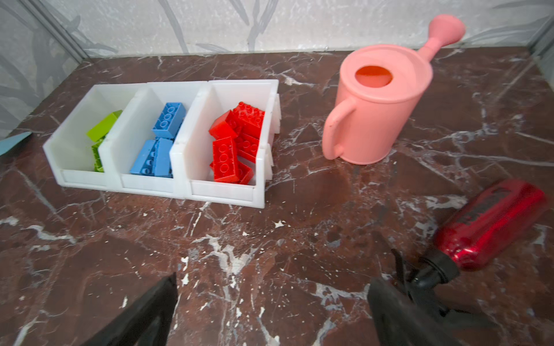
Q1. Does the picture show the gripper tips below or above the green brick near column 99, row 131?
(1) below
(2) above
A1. 1

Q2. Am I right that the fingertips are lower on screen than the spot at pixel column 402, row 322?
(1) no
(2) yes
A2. 1

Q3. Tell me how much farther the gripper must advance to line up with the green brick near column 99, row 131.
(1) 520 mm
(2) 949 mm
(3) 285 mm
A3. 3

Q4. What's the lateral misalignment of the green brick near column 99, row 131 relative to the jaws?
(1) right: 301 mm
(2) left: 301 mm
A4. 2

